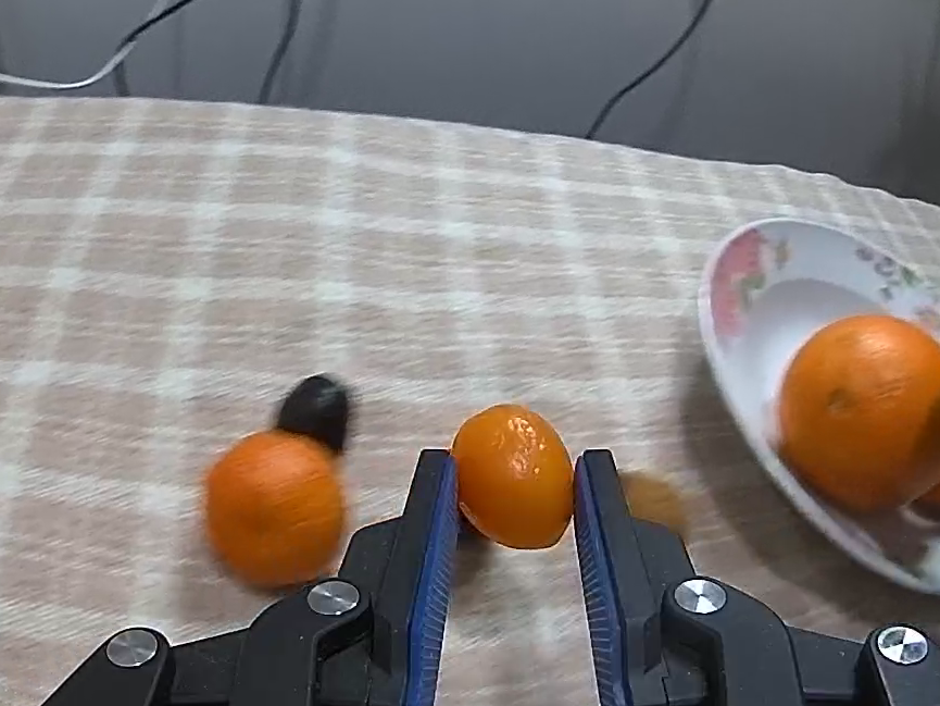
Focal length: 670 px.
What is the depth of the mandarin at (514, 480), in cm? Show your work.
Physical span ≈ 2.8 cm
Edges: (503, 403), (525, 549)
Span in the image = √((525 - 503)² + (549 - 403)²) = 148 px
Depth = focal length · physical span / span in the image = 670 · 2.8 / 148 = 12.7 cm
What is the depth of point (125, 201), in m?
0.222
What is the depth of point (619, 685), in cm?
6.9
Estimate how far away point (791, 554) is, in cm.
19.8
